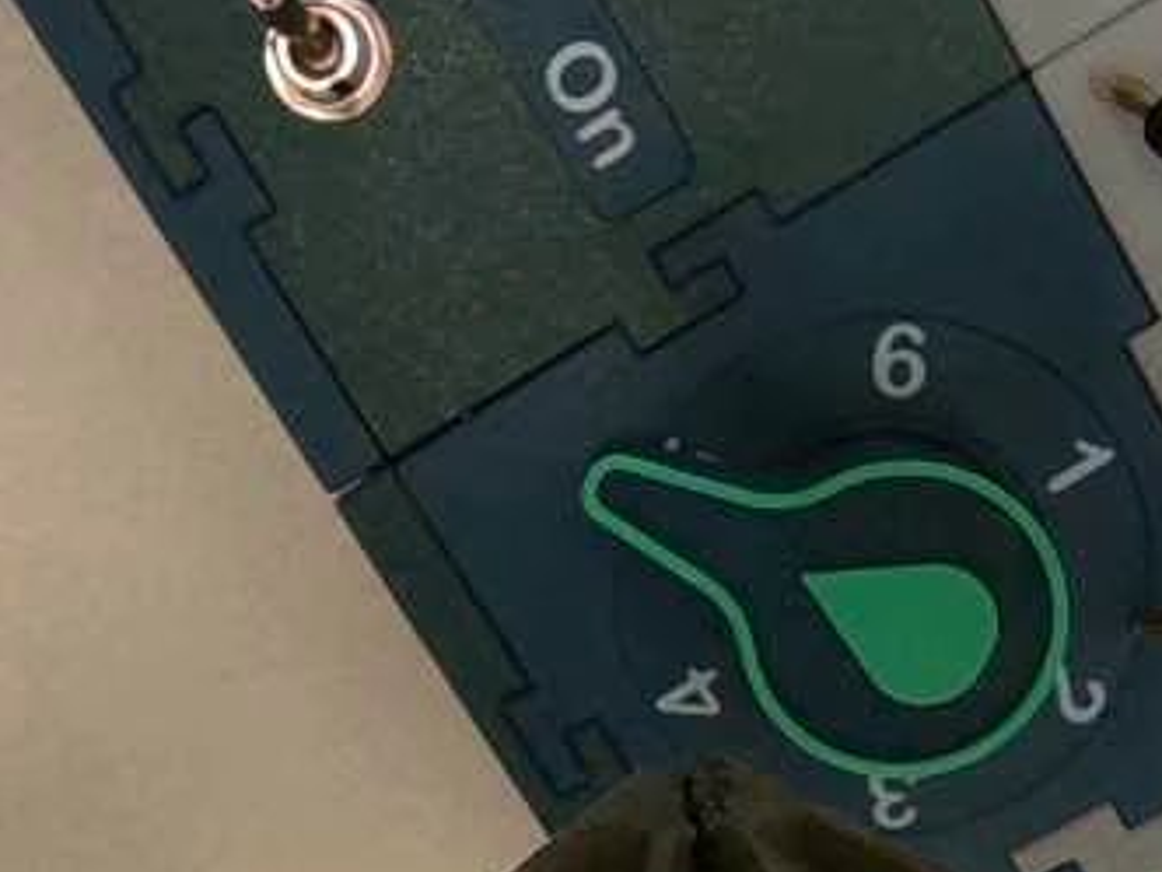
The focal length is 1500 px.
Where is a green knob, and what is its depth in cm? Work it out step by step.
Location: (862, 632)
Edges: (821, 760), (827, 476)
Size in the image = √((827 - 821)² + (760 - 476)²) = 284 px
True size ≈ 3.6 cm
Distance = focal length · true size / size in the image = 1500 · 3.6 / 284 = 19.0 cm
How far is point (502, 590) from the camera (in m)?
0.209
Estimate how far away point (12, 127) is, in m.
0.288
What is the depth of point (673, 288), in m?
0.199
